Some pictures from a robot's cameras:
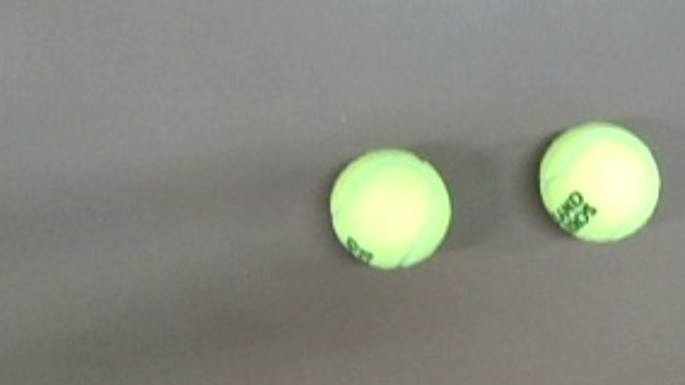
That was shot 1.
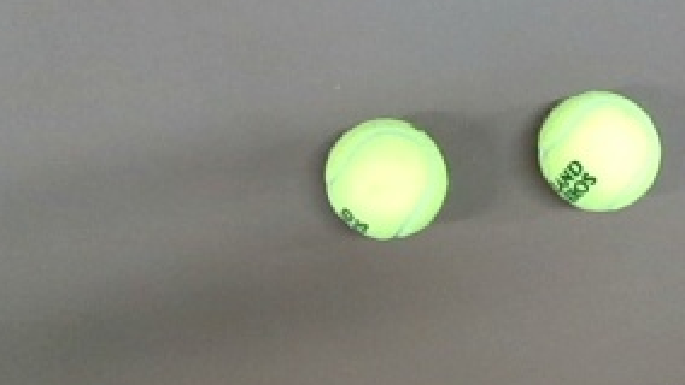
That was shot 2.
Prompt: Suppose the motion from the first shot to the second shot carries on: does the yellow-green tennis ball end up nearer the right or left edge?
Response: Left

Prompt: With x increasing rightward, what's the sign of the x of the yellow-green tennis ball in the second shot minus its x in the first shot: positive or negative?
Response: Negative

